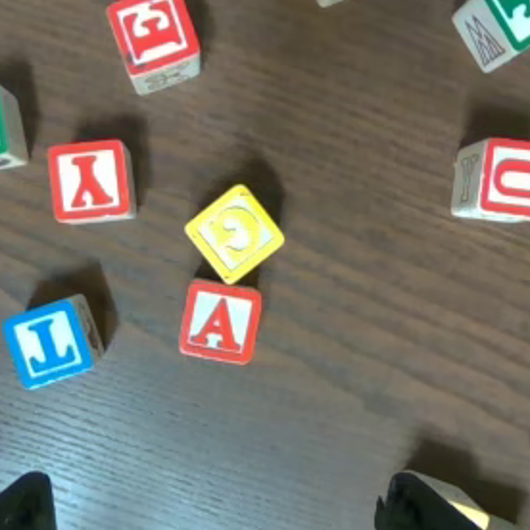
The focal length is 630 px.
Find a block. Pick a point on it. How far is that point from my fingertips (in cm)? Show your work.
Where the fingertips would meet: pixel (207, 509), depth ≈ 9.5 cm
Block: pixel (233, 231), depth ≈ 25.1 cm
Ahead = object depth − fingertip depth = 25.1 − 9.5 = 15.6 cm
Right of the fingertips ≈ 0.9 cm
Down from the fingertips ≈ -5.7 cm
Straight-line distance = √(ahead² + right² + down²) = √(15.6² + 0.9² + (-5.7)²) = 16.6 cm
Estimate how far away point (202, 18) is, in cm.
27.5
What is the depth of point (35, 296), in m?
0.28
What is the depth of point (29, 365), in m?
0.25
